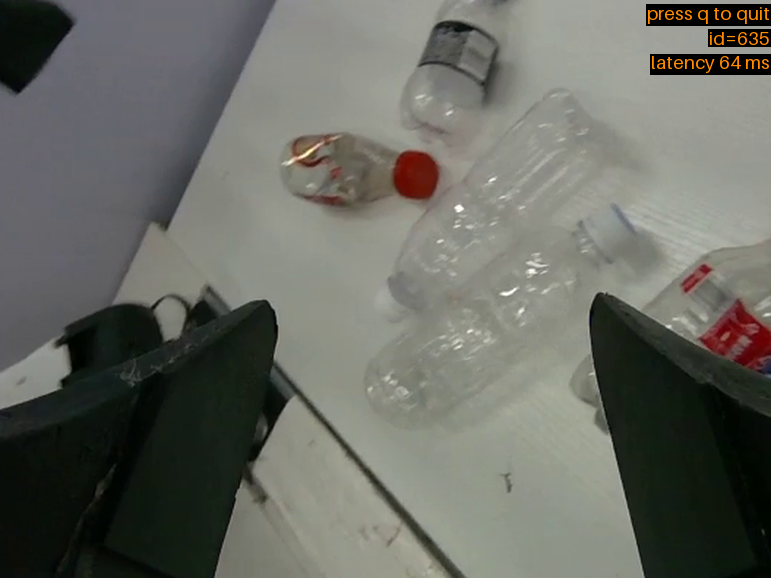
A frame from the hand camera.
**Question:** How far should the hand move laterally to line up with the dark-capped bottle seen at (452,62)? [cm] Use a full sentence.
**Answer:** The lateral offset of the dark-capped bottle seen at (452,62) from the gripper fingertips is 0.7 cm right.

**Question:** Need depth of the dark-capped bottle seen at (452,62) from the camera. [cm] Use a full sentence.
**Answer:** The distance between the lens and the dark-capped bottle seen at (452,62) is 43.5 cm.

